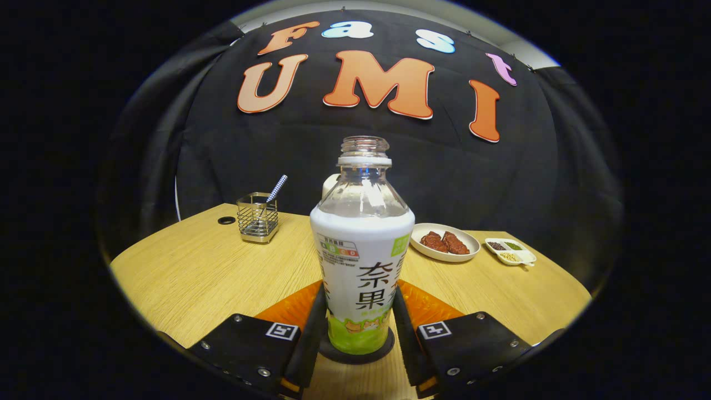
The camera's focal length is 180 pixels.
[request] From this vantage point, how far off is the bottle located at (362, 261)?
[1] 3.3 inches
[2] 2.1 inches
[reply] 1
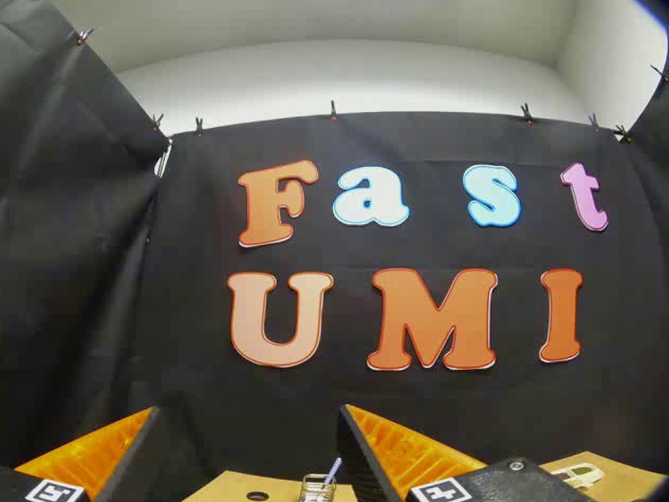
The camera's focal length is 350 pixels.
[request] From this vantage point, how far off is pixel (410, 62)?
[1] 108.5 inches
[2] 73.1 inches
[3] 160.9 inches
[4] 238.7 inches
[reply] 2
